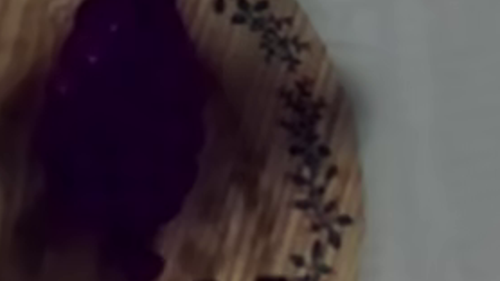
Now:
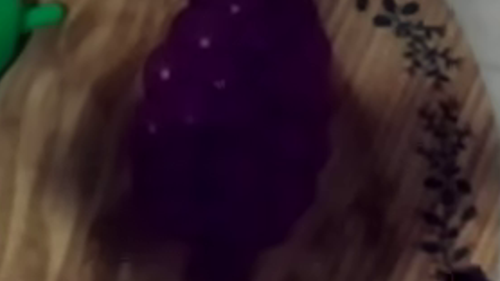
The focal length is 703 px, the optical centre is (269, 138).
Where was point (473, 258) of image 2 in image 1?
[341, 209]
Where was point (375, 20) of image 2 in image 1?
[232, 19]
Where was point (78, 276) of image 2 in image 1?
[9, 271]
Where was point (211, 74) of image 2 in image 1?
[100, 85]
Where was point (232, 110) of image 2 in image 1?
[121, 112]
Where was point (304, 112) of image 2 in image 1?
[180, 106]
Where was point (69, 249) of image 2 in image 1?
out of view
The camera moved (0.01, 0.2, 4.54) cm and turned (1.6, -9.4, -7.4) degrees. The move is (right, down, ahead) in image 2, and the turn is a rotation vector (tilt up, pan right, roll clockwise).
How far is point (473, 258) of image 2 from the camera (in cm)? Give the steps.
Match in image 1: (341, 209)
Lens distortion: too large to triangulate
Estimated depth ~ 25.5 cm
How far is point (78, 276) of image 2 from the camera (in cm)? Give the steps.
Match in image 1: (9, 271)
Lens distortion: too large to triangulate
Estimated depth ~ 25.1 cm
